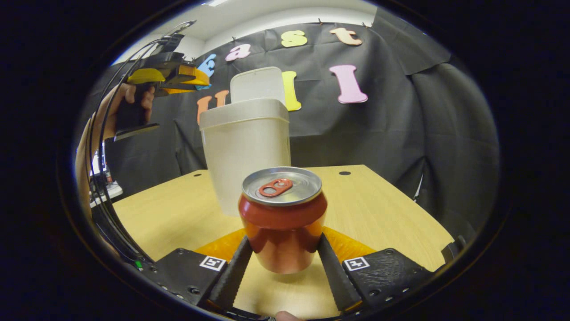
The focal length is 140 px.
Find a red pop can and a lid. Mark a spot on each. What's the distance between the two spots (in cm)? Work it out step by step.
Red pop can: pixel (282, 206), depth ≈ 8.0 cm
Lid: pixel (278, 186), depth ≈ 9.5 cm
Difference across the image ≈ 1.1 cm
Depth difference = 9.5 − 8.0 = 1.5 cm
Total distance = √(difference across the image² + depth difference²) = √(1.1² + 1.5²) = 1.9 cm
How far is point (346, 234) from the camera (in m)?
0.23
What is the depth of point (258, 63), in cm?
73.7
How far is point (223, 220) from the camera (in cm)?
31.4
